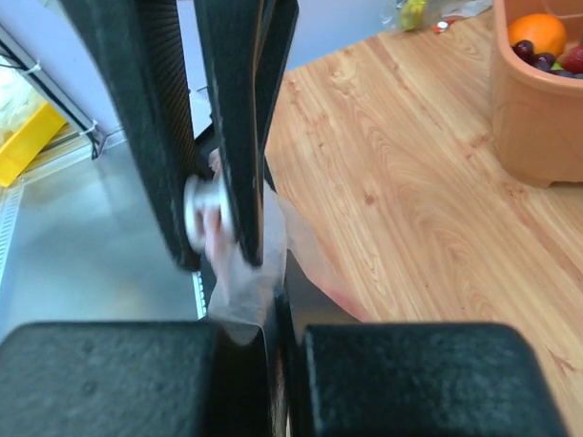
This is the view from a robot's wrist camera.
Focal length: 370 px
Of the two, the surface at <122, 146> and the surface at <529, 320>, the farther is the surface at <122, 146>.
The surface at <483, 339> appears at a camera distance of 33mm.
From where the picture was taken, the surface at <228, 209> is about 71mm away.
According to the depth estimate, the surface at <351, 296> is 430mm from the camera.
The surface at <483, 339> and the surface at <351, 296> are 408mm apart.
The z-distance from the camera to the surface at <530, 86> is 326mm.
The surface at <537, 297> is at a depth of 376mm.
